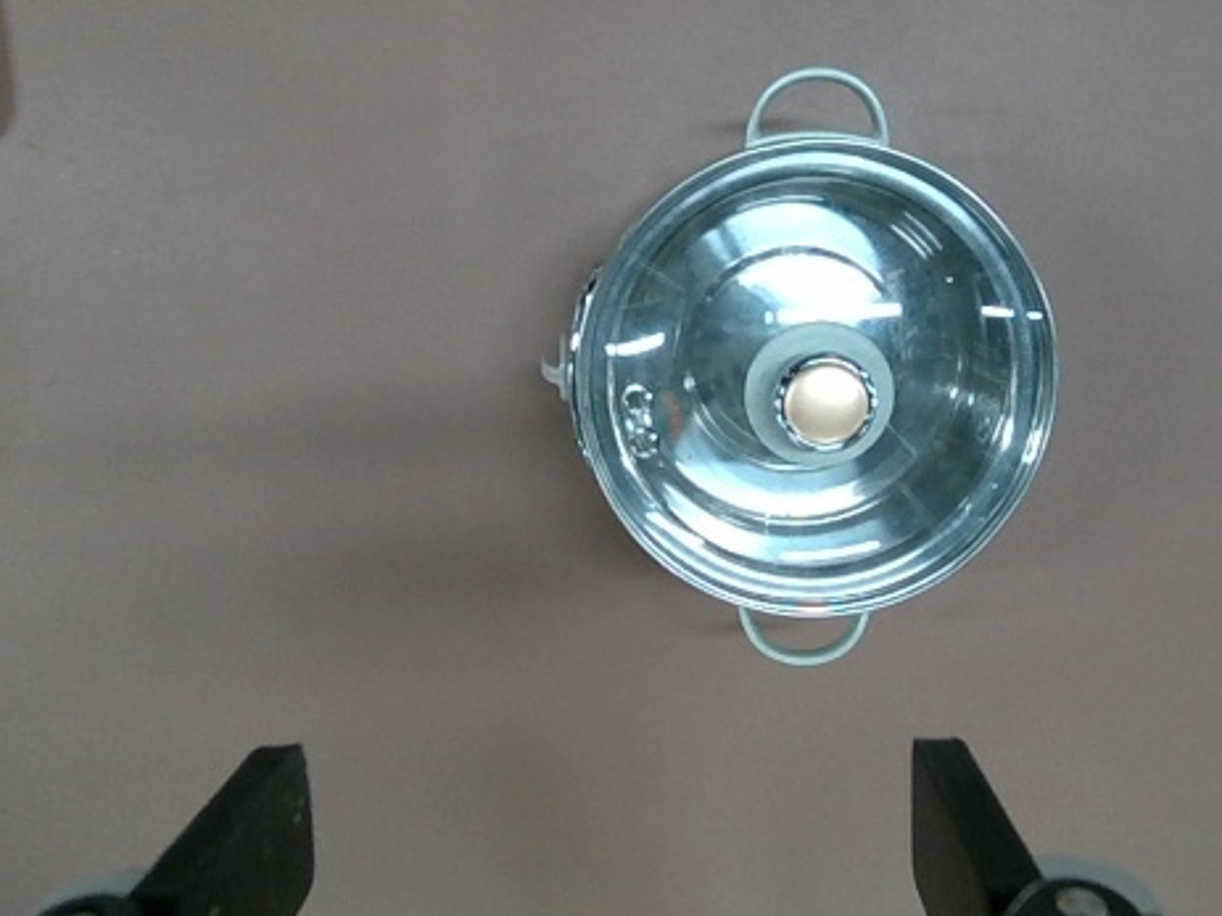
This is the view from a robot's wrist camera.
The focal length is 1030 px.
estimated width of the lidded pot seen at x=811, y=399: 24.2 cm
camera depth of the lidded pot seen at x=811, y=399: 45.9 cm
